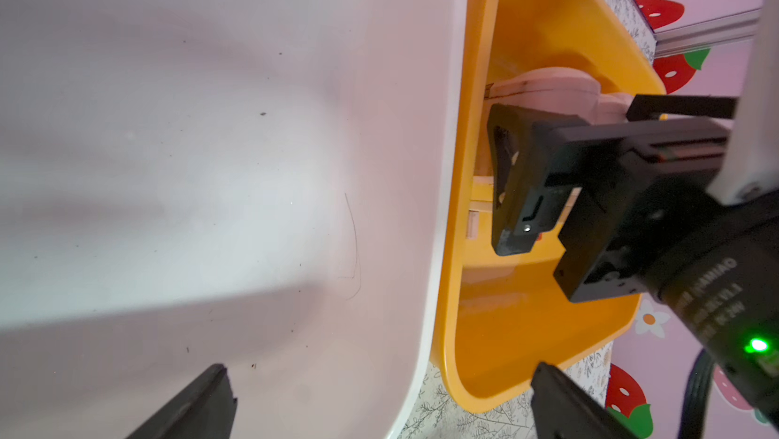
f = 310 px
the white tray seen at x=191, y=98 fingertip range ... 12.9 centimetres
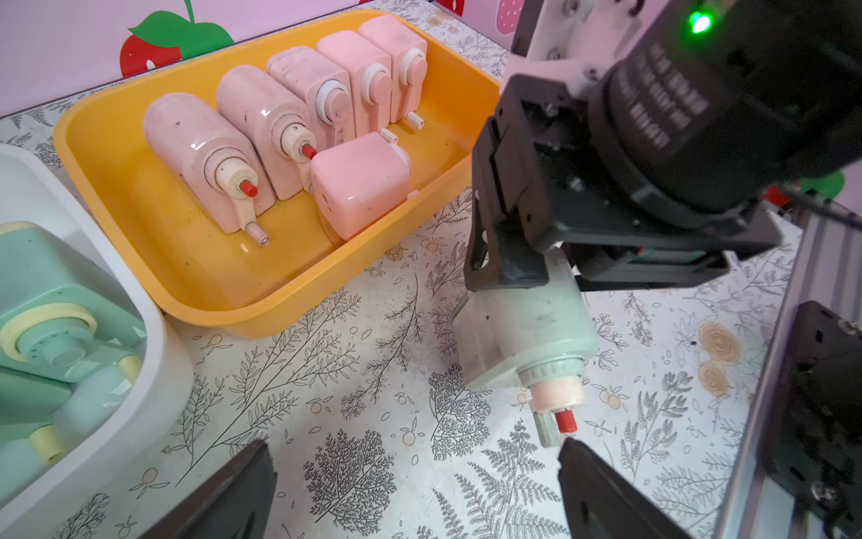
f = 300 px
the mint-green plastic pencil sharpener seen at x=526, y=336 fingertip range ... 6.3 centimetres
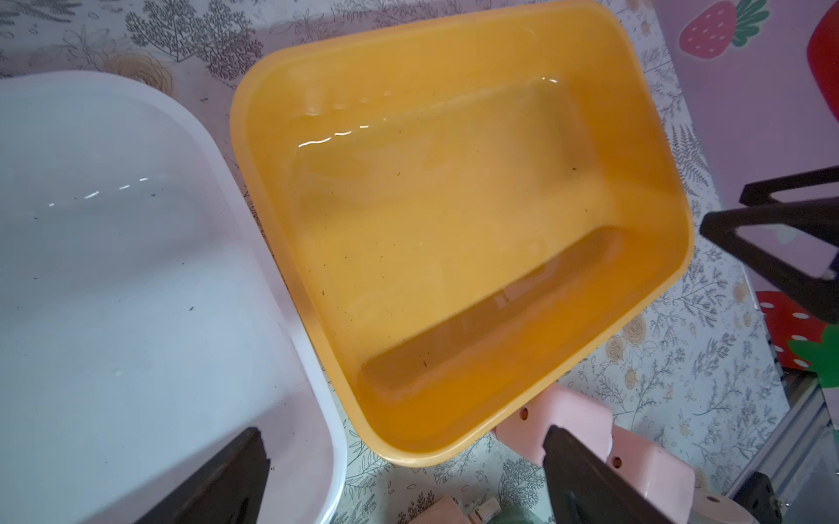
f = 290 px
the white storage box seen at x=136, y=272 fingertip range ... 20.7 centimetres
